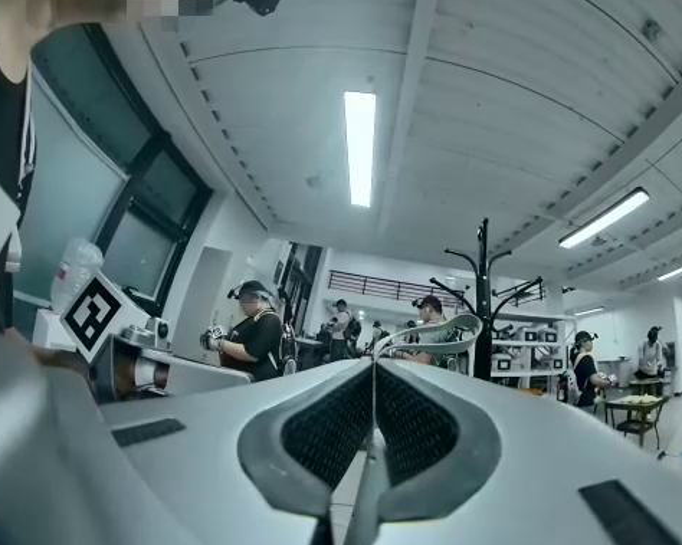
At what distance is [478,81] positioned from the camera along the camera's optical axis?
930 millimetres

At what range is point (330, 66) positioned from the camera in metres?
1.141

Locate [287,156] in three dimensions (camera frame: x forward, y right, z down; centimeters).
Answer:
(211.7, -60.5, -122.2)

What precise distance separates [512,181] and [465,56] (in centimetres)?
134.2

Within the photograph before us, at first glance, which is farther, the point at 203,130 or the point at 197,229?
the point at 197,229

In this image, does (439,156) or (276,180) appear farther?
(276,180)

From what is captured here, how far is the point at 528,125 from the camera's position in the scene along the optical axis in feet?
3.452

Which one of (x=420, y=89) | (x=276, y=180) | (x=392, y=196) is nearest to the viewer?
(x=420, y=89)

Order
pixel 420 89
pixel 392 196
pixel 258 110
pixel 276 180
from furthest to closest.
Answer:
pixel 276 180 → pixel 392 196 → pixel 258 110 → pixel 420 89

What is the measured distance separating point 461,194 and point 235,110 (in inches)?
97.25

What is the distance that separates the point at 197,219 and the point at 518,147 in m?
3.436

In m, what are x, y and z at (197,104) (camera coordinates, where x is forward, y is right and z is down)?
(1.507, -1.380, -1.480)

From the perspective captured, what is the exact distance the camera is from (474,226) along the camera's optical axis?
8.317 ft

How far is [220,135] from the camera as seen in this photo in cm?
193.3

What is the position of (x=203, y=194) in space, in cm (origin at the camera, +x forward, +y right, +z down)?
(247.8, -177.1, -93.8)

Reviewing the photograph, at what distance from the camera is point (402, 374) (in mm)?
97

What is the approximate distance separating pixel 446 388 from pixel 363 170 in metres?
1.751

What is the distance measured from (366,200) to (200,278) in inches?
75.04

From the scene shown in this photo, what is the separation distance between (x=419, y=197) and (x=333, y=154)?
1.100 meters

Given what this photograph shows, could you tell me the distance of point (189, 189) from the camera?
7.590 ft

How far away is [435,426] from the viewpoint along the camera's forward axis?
0.225ft

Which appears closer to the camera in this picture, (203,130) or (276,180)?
(203,130)

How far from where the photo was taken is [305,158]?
210.9cm
